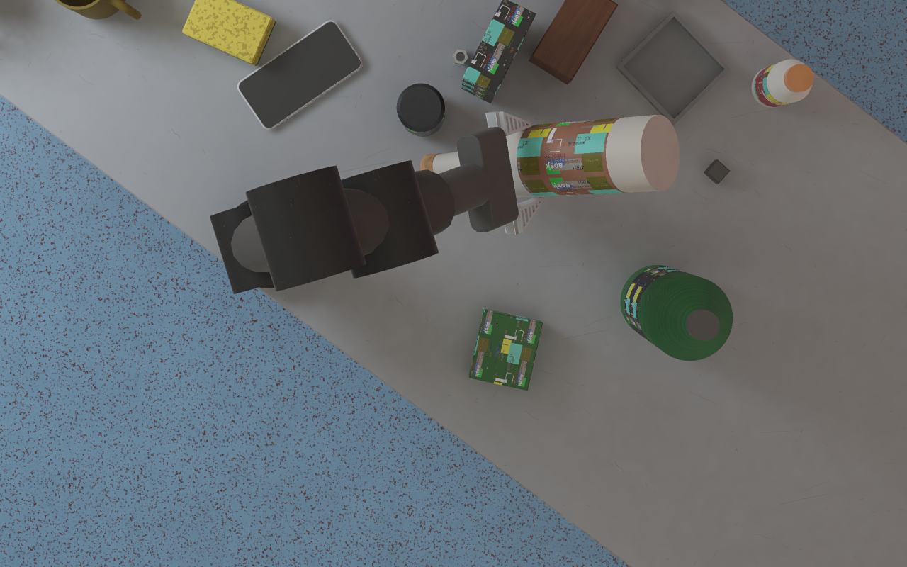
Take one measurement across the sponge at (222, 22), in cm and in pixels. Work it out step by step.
Physical span ~ 9.5 cm
Edge pixels: (191, 9), (267, 43)
Apparent span = sqrt((267 - 191)**2 + (43 - 9)**2) = 83 px
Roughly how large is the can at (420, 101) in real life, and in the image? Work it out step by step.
Physical span ~ 5.8 cm
Edge pixels: (420, 83), (420, 136)
Apparent span = 136 - 83 = 53 px
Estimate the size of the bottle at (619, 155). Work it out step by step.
Physical span ~ 17.4 cm
Edge pixels: (511, 164), (679, 151)
Apparent span = sqrt((679 - 511)**2 + (164 - 151)**2) = 169 px
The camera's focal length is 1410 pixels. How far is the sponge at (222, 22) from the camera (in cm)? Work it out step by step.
Distance from the camera = focal length * physical span / apparent span = 1410 * 9.5 / 83 = 161.4 cm
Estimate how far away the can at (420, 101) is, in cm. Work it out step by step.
Distance from the camera = focal length * physical span / apparent span = 1410 * 5.8 / 53 = 154.3 cm
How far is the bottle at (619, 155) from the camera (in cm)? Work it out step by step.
Distance from the camera = focal length * physical span / apparent span = 1410 * 17.4 / 169 = 145.2 cm
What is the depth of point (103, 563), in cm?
237.3
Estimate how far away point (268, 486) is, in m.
2.366
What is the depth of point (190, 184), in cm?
167.4
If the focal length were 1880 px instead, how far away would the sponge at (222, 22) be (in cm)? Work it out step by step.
Distance from the camera = focal length * physical span / apparent span = 1880 * 9.5 / 83 = 215.2 cm
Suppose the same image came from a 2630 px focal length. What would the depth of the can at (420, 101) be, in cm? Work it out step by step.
Distance from the camera = focal length * physical span / apparent span = 2630 * 5.8 / 53 = 287.8 cm
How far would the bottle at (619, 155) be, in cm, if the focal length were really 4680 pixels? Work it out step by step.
Distance from the camera = focal length * physical span / apparent span = 4680 * 17.4 / 169 = 481.8 cm
